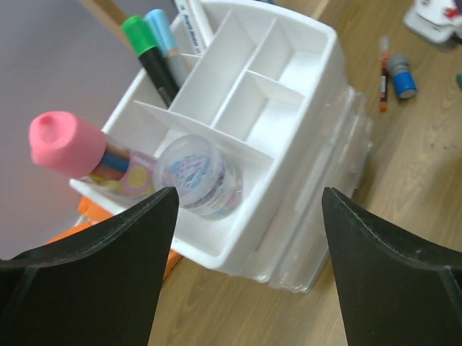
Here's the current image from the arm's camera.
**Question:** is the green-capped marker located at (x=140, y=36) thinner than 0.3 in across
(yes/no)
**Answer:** No

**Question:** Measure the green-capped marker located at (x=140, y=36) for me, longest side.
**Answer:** around 3.3 in

